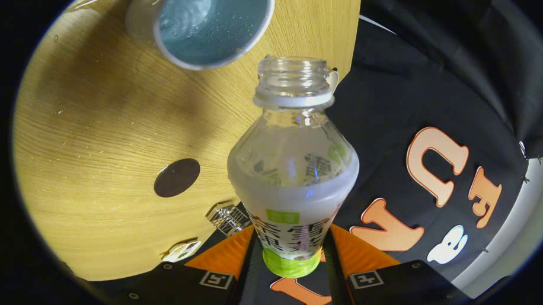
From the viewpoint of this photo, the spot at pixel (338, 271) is 3 in away.
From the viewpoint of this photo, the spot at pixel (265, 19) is 4 in away.
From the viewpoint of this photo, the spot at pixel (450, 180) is 22 in away.
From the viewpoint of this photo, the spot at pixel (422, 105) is 25 in away.
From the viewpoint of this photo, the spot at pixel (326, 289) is 23 in away.
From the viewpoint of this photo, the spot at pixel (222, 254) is 4 in away.
